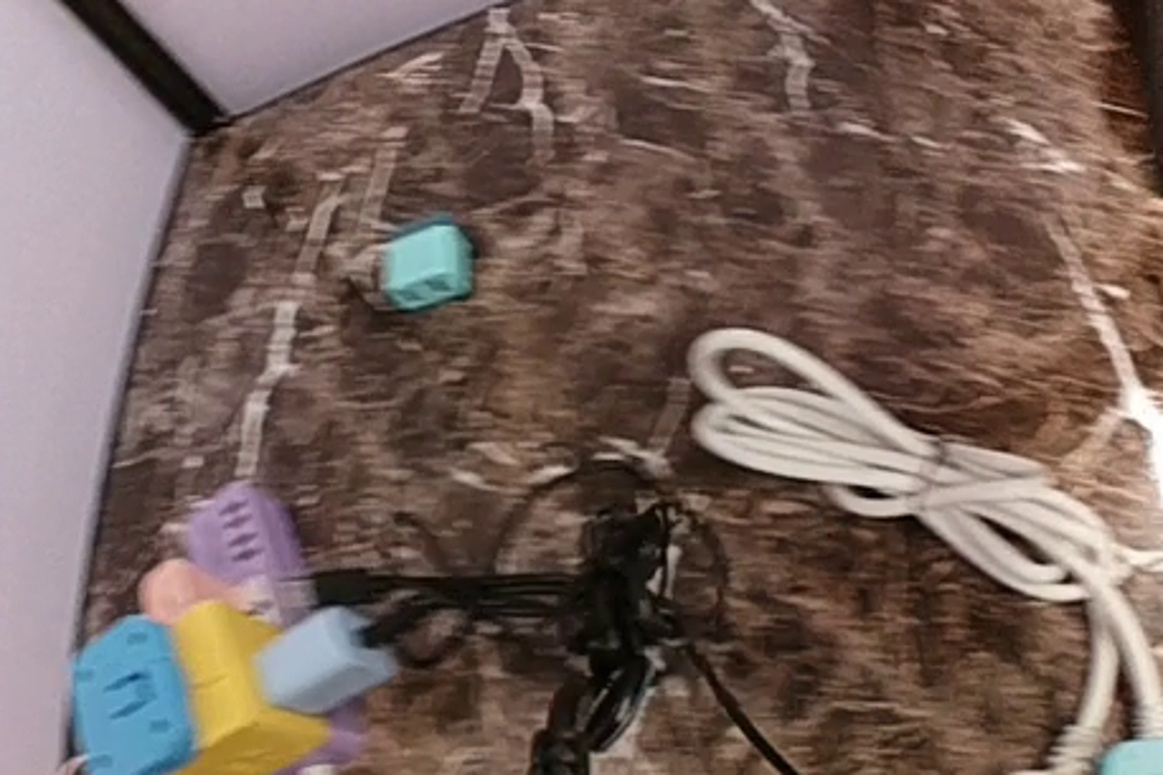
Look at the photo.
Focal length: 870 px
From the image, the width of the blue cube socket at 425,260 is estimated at 5.2 centimeters.
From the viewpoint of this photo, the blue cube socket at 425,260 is 46.7 centimeters away.
